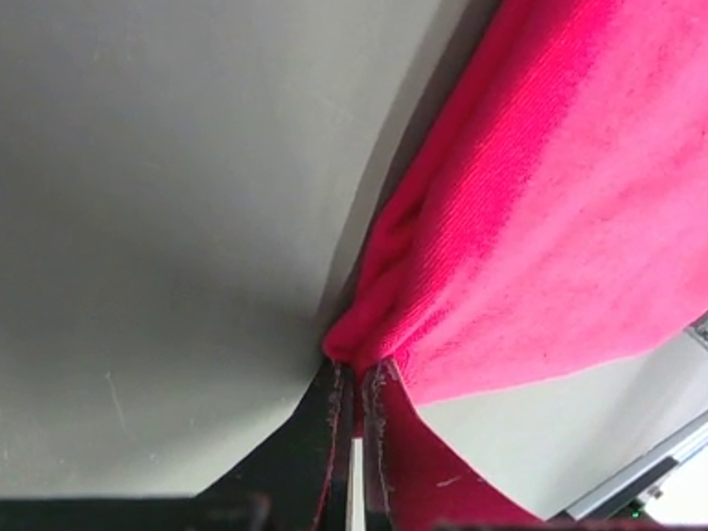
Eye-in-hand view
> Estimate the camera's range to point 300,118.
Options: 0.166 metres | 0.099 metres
0.099 metres
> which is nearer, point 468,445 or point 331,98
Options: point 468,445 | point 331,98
point 331,98
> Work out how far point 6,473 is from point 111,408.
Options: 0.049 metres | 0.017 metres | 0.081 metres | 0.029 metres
0.017 metres
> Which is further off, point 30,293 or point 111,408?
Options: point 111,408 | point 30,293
point 111,408
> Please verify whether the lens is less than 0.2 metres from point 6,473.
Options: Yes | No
Yes
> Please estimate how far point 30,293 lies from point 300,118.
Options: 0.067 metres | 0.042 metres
0.042 metres
